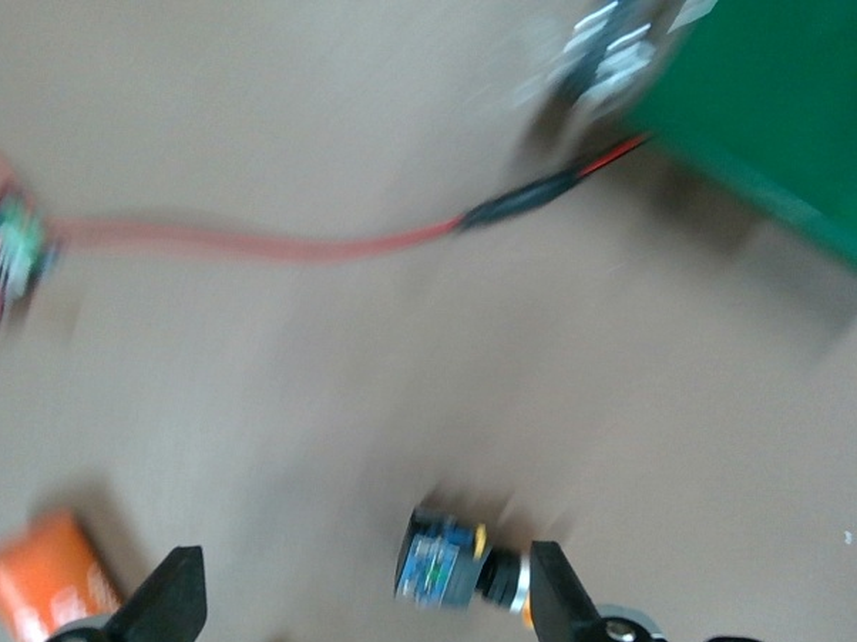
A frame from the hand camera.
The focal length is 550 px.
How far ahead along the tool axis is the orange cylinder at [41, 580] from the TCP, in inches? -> about 3.8 inches
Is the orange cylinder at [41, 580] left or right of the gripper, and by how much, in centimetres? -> left by 16.7 centimetres
